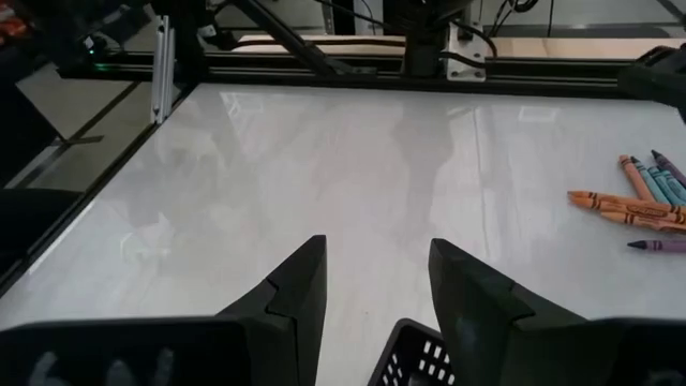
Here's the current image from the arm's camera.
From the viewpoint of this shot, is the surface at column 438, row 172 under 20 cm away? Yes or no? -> No.
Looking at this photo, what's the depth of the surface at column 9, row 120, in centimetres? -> 183.2 cm.
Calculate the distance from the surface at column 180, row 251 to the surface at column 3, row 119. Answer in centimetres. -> 222.4 cm.
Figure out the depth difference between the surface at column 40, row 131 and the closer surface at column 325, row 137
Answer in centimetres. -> 156.9 cm.
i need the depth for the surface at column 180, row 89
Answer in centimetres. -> 55.2 cm.
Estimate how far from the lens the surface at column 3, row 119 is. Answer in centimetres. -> 180.4 cm.
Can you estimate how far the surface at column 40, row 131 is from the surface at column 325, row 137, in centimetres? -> 237.5 cm.
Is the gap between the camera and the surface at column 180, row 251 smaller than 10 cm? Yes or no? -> No.
